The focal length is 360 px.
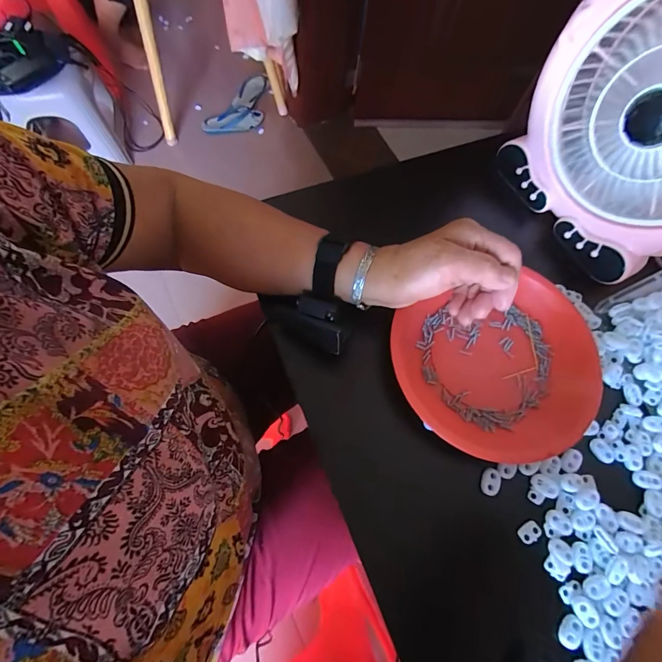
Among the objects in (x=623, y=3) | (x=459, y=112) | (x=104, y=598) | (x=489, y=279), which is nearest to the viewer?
(x=104, y=598)

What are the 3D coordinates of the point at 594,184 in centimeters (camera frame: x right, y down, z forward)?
(28.3, -15.7, 38.6)

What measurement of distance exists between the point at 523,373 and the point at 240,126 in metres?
1.48

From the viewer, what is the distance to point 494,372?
0.35m

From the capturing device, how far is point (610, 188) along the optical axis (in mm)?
377

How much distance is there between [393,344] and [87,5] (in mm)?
1877

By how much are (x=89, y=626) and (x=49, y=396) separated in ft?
0.36

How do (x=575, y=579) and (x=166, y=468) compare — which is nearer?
(x=166, y=468)

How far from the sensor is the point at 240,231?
0.32 metres

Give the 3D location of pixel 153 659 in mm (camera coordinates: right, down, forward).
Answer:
(-97, 179, 196)

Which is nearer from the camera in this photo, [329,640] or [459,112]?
[329,640]

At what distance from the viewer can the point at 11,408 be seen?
0.18m

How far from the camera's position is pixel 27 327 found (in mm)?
192

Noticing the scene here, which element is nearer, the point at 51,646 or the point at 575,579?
the point at 51,646

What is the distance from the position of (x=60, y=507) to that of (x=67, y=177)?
20.9 cm

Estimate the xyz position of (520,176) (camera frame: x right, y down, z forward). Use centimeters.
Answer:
(22.1, -18.0, 41.8)

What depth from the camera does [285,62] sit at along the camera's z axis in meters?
1.21

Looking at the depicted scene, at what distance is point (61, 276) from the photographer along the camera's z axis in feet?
0.75

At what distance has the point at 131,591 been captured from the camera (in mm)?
187

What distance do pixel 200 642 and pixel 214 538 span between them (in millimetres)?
80

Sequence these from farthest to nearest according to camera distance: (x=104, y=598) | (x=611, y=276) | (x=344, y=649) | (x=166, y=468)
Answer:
(x=344, y=649), (x=611, y=276), (x=166, y=468), (x=104, y=598)

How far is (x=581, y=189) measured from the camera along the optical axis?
399 mm

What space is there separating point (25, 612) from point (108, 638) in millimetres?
38
